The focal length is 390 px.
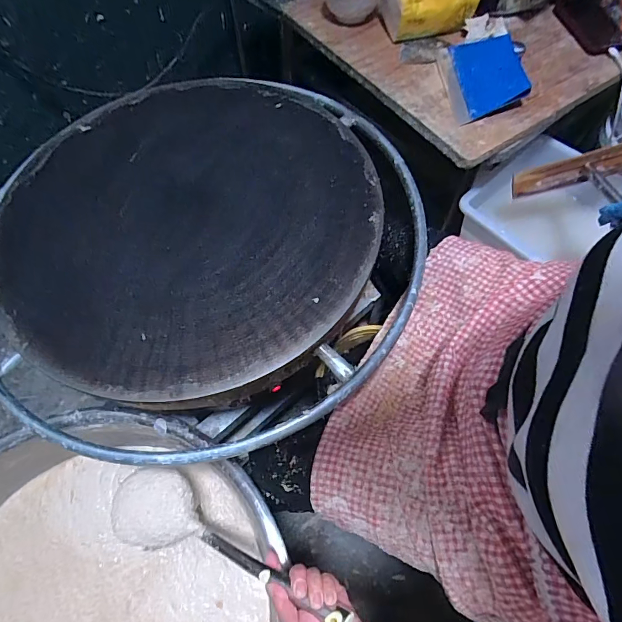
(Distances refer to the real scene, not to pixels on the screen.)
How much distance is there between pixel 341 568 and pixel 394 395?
20.50 inches

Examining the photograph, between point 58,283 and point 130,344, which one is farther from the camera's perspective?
point 58,283

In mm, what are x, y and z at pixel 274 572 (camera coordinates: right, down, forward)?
(-42, 303, 432)

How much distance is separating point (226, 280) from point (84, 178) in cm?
33.1

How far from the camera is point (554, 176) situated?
71.7cm

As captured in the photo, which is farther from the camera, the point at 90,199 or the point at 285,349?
the point at 90,199

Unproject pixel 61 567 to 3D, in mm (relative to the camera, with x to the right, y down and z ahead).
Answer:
(-396, 408, 586)

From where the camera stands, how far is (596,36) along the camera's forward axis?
75.0 cm

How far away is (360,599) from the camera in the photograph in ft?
2.641

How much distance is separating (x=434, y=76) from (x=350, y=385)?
23.58 inches

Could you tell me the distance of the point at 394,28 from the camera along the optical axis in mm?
817

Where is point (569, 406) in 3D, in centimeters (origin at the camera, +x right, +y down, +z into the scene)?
(17.0, 6.3, 25.3)

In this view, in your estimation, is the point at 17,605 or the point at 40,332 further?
the point at 17,605

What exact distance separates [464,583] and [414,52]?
0.856 metres

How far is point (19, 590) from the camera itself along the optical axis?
57.1 cm

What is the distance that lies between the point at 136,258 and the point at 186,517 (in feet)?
1.254

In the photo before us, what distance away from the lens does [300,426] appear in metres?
0.470

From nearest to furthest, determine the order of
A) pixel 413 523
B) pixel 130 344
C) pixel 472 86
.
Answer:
pixel 413 523 < pixel 130 344 < pixel 472 86

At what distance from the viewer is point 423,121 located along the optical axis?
676mm

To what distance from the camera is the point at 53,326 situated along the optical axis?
1.656ft

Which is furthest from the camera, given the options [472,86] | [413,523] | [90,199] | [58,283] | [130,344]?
[472,86]

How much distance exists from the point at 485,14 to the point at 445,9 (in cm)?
7.8

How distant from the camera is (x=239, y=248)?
543 millimetres
